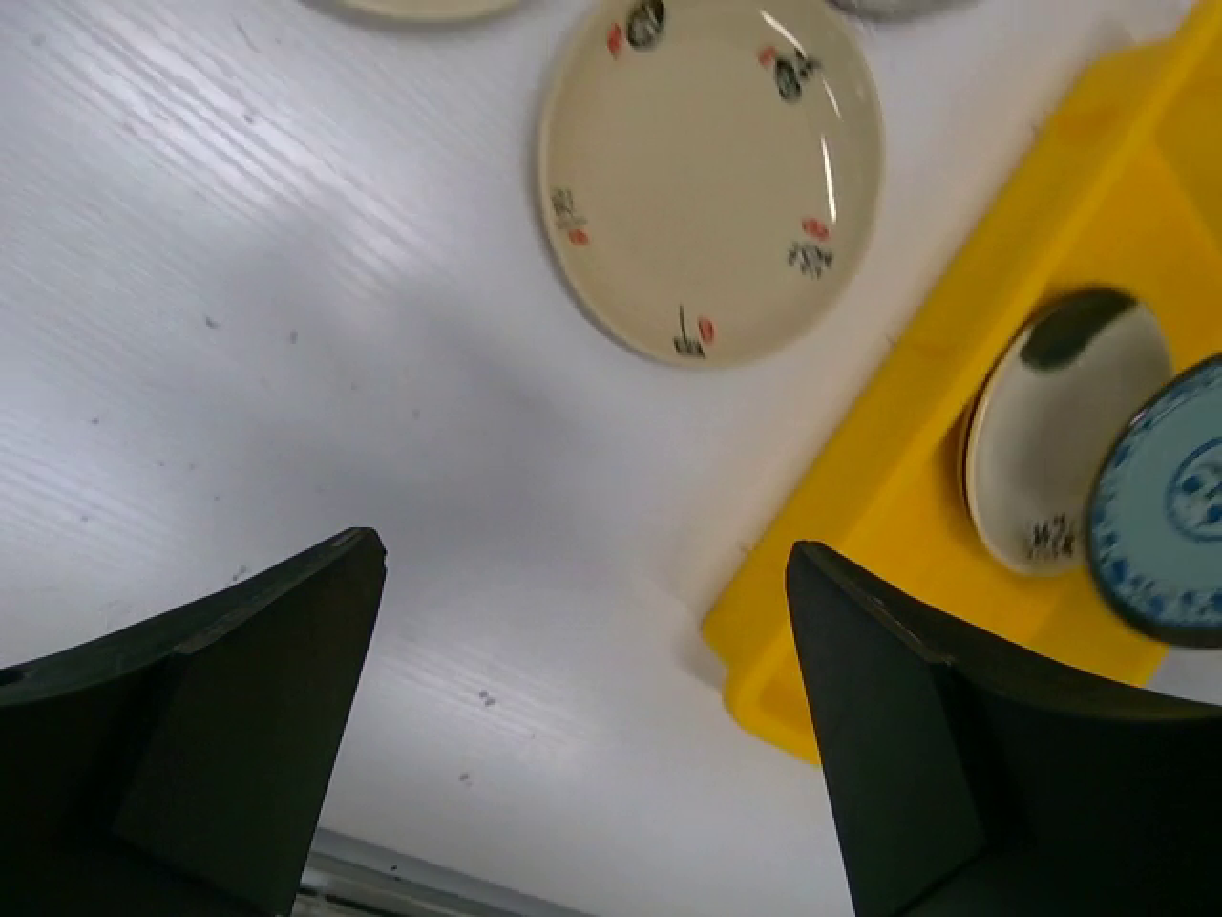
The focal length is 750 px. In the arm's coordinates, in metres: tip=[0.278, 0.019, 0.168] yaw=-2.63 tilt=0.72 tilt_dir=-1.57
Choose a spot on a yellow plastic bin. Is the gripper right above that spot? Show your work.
Yellow plastic bin: at (1121, 234)
Where the gripper would land: (438, 409)
Error right in the picture ≈ 0.361 m
Error up in the picture ≈ 0.070 m
Picture right, in the arm's axes = (cos(yaw), sin(yaw)) = (cos(-2.63), sin(-2.63)) = (-0.872, -0.490)
Picture up, in the arm's axes = (-sin(yaw), cos(yaw)) = (0.490, -0.872)
Move = error right * picture right + error up * picture up = 0.361 * (-0.872, -0.490) + 0.070 * (0.490, -0.872) = (-0.280, -0.238) m
New position = tip + move = (0.278, 0.019) + (-0.280, -0.238) = (-0.002, -0.219) m
Length of the move = sqrt((-0.280)^2 + (-0.238)^2) = 0.367 m
Lined up (within 0.02 m)? 0.367 >= 0.02, so no
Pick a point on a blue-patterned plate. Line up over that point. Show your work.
Blue-patterned plate: at (1156, 501)
Where the gripper would land: (438, 409)
Error right in the picture ≈ 0.313 m
Error up in the picture ≈ -0.052 m
Picture right, in the arm's axes = (cos(yaw), sin(yaw)) = (cos(-2.63), sin(-2.63)) = (-0.872, -0.490)
Picture up, in the arm's axes = (-sin(yaw), cos(yaw)) = (0.490, -0.872)
Move = error right * picture right + error up * picture up = 0.313 * (-0.872, -0.490) + (-0.052) * (0.490, -0.872) = (-0.298, -0.108) m
New position = tip + move = (0.278, 0.019) + (-0.298, -0.108) = (-0.020, -0.089) m
Length of the move = sqrt((-0.298)^2 + (-0.108)^2) = 0.317 m
Lined up before moving (within 0.02 m)? 0.317 >= 0.02, so no
